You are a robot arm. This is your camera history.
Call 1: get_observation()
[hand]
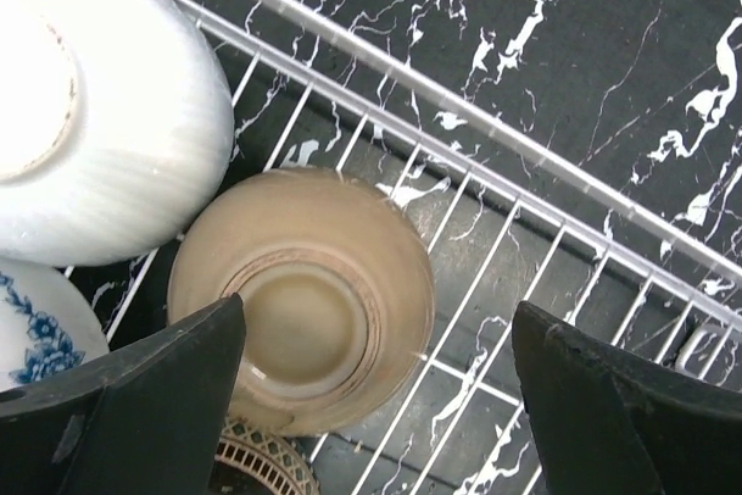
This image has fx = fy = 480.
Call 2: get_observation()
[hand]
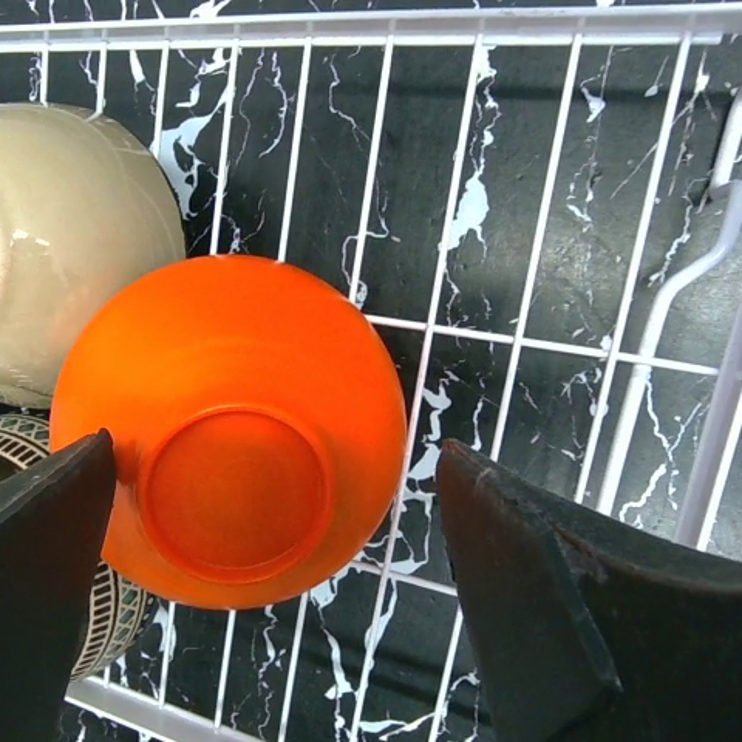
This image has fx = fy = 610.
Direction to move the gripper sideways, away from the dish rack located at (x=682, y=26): left.
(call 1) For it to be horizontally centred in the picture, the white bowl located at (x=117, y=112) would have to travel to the right.
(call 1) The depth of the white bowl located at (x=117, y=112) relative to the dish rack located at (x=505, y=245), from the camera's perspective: closer.
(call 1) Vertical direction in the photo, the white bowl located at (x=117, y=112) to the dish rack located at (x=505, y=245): down.
